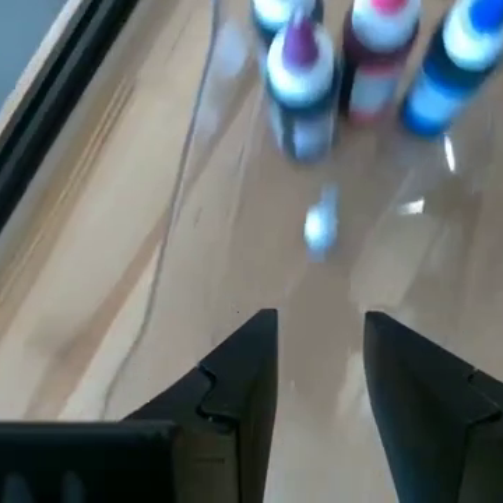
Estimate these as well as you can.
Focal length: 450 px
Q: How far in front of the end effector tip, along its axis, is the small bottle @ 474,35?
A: Estimated 10.3 centimeters.
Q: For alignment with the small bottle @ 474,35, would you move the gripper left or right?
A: The small bottle @ 474,35? right.
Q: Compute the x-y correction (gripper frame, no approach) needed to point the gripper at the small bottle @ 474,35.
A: You'd move 6.4 centimeters right and 7.7 centimeters up.
